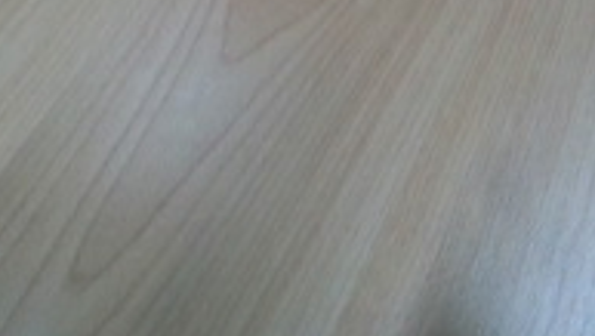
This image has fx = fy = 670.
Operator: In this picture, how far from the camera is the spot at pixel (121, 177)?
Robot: The depth is 138 millimetres.
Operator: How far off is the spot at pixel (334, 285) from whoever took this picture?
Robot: 130 millimetres or so.
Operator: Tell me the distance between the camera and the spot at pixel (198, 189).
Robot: Maybe 137 millimetres.
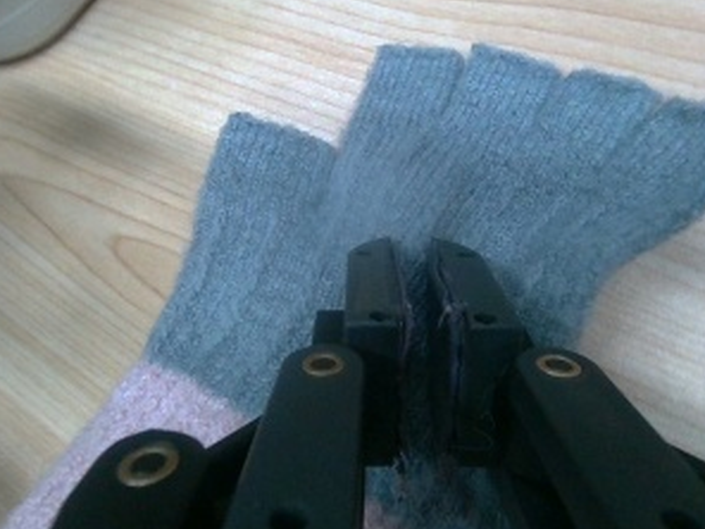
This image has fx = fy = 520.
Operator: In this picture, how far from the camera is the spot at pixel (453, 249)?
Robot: The depth is 93 millimetres.
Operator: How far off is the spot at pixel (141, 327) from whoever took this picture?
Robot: 131 millimetres or so.
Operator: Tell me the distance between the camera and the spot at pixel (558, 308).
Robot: Maybe 93 millimetres.
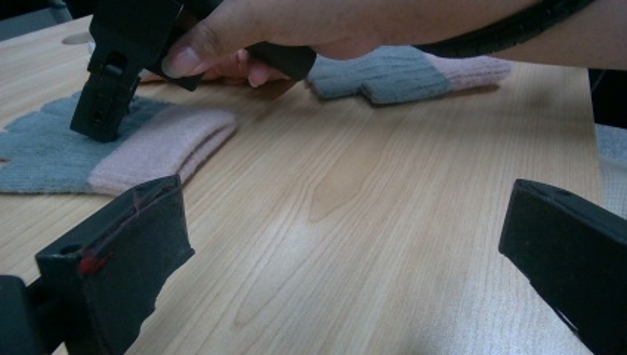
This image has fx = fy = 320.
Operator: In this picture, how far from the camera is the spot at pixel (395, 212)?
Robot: The depth is 163 millimetres.
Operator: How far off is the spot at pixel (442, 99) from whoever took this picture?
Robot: 245 millimetres or so.
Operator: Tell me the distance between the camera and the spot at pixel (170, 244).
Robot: Maybe 83 millimetres.
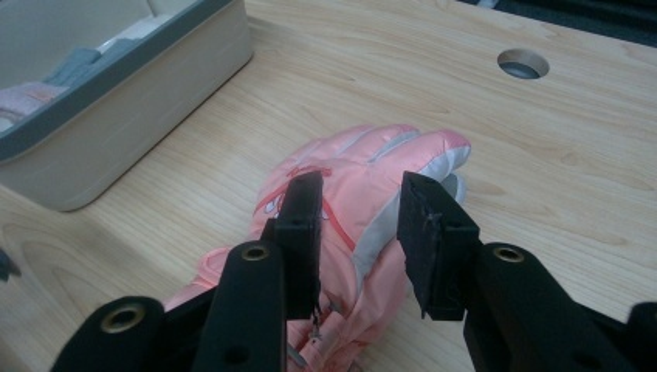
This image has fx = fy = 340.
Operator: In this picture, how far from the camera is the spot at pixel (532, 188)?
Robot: The depth is 262 millimetres.
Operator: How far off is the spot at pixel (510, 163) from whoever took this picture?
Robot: 275 millimetres or so.
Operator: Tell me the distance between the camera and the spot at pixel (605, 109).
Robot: Maybe 303 millimetres.
